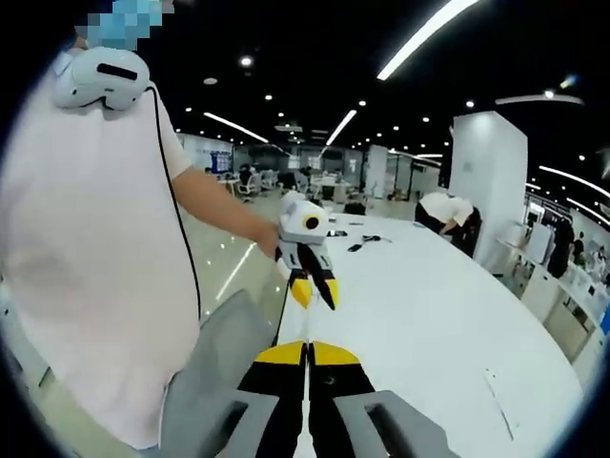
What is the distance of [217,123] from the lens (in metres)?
4.698

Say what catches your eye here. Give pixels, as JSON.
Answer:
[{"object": "strip", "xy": [505, 419]}]

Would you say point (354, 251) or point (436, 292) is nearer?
point (436, 292)

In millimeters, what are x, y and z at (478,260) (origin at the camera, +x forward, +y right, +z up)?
(2011, 2393, -206)

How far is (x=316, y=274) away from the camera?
311 millimetres

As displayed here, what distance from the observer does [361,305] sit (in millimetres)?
632

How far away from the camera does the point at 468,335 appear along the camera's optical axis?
0.452m

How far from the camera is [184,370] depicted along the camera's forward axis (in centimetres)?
21.9

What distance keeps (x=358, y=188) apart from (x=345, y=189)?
3.210 feet

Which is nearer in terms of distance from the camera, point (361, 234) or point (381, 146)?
point (361, 234)

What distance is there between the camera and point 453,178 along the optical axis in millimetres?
2650

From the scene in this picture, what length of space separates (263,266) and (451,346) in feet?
8.803

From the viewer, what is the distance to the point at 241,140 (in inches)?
223.82

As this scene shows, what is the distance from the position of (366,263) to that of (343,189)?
5.050 metres

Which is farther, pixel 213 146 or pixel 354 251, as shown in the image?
pixel 213 146

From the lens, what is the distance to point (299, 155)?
6.020 m

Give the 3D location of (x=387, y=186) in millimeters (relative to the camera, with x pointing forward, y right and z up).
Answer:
(6141, 2733, 1990)

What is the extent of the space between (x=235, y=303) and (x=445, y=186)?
382.4cm
